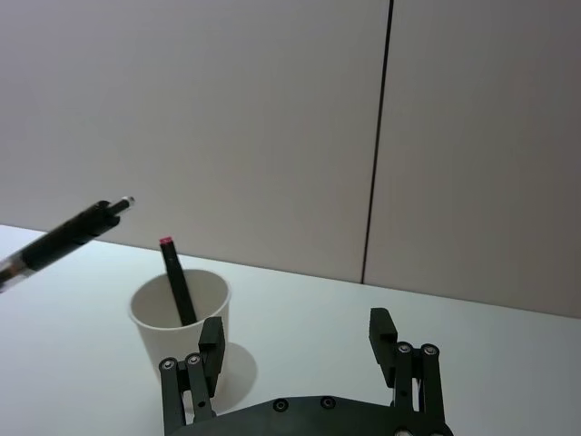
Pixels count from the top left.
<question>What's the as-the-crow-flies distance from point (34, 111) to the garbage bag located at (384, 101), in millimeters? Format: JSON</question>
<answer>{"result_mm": null}</answer>
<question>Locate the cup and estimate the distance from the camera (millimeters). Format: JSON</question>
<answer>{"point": [173, 337], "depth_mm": 330}</answer>
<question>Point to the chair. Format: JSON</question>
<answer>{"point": null}</answer>
